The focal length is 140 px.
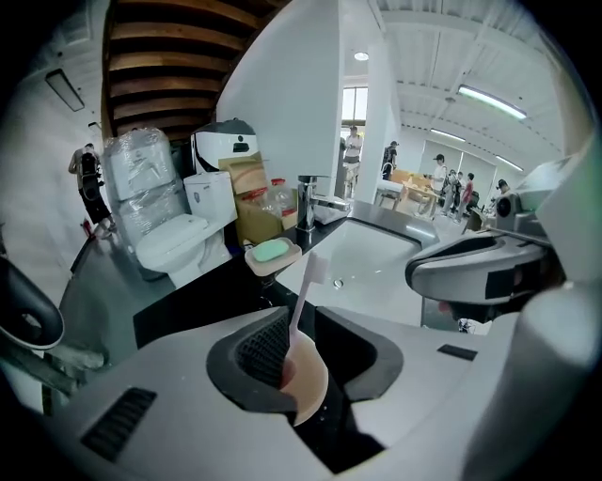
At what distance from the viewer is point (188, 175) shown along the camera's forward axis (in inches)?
48.65

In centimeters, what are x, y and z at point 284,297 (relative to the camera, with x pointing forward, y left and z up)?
(25.1, 3.2, -10.9)

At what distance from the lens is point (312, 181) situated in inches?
15.04

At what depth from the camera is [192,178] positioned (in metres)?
0.77

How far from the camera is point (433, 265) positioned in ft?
0.25

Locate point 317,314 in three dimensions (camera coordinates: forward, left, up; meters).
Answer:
(0.096, -0.011, -0.055)

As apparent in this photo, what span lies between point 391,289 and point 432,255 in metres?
0.23

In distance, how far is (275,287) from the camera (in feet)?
0.89

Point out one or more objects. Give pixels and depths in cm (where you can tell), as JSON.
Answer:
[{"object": "toilet", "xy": [174, 236], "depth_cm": 61.3}, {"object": "white toothbrush", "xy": [311, 273]}, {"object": "tap", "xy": [309, 202], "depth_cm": 40.8}, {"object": "pale cup", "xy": [310, 386]}]

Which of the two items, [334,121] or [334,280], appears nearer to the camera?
[334,280]

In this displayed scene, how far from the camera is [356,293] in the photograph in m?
0.27

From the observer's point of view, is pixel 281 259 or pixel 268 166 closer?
pixel 281 259

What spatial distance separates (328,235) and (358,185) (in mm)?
1588

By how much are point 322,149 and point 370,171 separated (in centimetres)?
93.0

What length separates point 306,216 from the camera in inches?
17.12

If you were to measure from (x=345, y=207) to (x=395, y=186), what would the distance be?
90.31 inches

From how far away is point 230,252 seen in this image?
1.17 metres

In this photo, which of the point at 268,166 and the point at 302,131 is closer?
the point at 302,131
